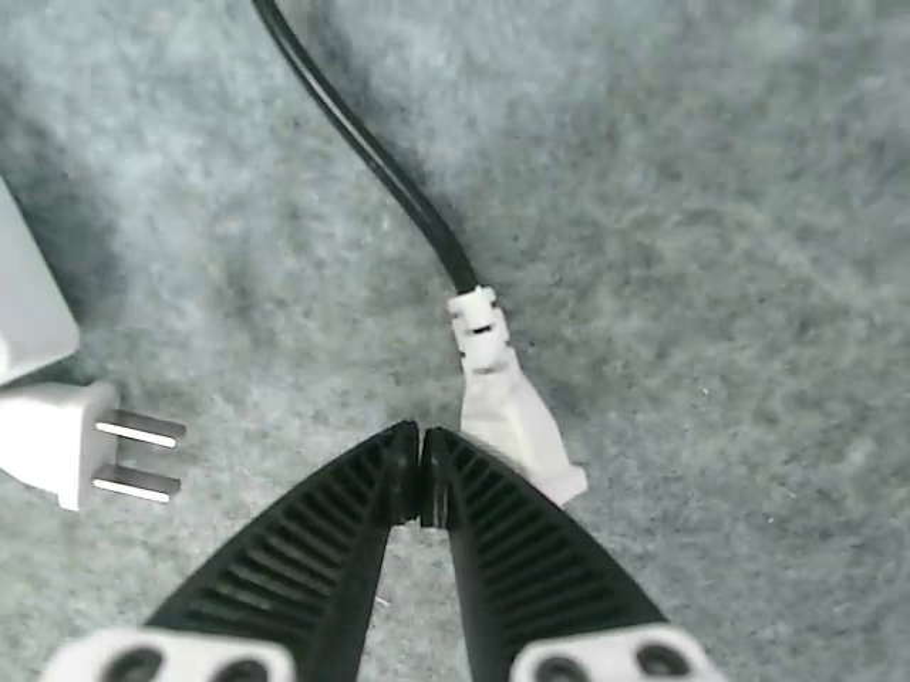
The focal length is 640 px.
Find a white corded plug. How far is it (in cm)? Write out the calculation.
Location: (506, 418)
Edge pixels: (461, 424), (534, 388)
Apparent span = √((534 - 461)² + (424 - 388)²) = 81 px
Actual span ≈ 1.5 cm
Distance = focal length · actual span / apparent span = 640 · 1.5 / 81 = 11.9 cm
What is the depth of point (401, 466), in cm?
11.2
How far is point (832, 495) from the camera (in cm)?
12.9
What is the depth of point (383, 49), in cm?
10.4
